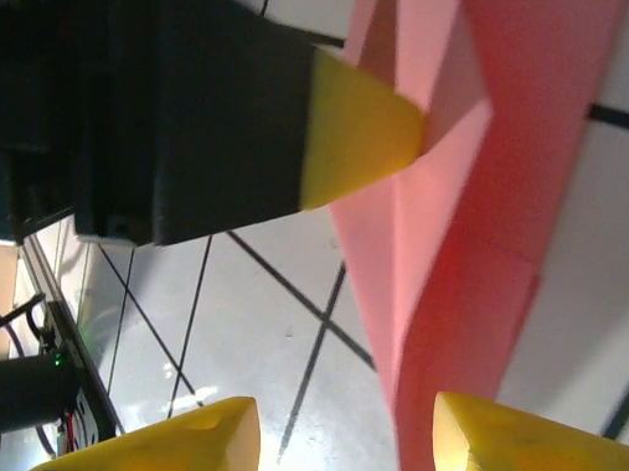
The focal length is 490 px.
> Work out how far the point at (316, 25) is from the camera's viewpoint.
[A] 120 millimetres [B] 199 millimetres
B
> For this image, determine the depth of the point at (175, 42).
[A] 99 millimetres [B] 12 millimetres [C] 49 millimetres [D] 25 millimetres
A
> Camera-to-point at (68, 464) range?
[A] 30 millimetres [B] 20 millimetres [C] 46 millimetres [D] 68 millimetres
D
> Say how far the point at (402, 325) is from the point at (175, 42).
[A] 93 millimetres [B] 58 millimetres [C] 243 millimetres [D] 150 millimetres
A
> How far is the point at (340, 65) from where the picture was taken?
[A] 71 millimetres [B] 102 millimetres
B
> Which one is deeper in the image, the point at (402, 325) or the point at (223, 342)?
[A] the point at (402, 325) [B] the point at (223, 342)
B
